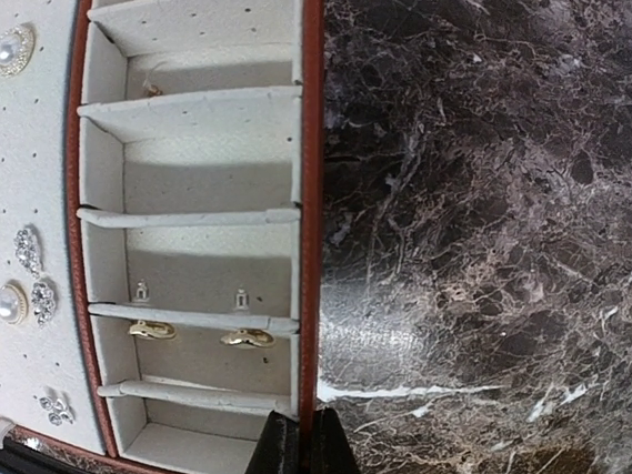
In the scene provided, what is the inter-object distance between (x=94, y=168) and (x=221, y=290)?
0.045 meters

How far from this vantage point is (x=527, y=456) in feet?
0.638

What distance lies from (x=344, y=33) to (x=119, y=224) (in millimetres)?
128

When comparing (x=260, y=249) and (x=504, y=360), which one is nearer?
(x=260, y=249)

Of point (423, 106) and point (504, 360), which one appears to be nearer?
point (423, 106)

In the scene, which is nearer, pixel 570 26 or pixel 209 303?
pixel 209 303

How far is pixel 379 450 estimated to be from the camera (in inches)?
7.59

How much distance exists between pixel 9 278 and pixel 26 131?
42mm

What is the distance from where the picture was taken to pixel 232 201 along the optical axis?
0.309ft

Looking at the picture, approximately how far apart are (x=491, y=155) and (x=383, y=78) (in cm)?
6.1

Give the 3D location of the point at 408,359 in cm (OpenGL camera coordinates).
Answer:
(4.7, -6.1, -18.1)

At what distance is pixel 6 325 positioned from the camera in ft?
0.283

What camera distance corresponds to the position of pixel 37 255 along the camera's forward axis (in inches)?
3.21

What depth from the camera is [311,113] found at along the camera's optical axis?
7.3 cm

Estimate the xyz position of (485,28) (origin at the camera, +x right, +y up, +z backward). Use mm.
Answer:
(82, 99, -151)

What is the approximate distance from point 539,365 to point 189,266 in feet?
0.632

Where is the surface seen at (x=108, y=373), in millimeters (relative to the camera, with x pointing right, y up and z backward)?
(-55, -37, -87)

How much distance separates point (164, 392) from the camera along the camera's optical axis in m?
0.089

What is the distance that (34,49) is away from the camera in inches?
2.89

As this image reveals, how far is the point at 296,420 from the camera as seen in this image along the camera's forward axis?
0.085 meters

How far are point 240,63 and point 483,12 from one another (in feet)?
0.433
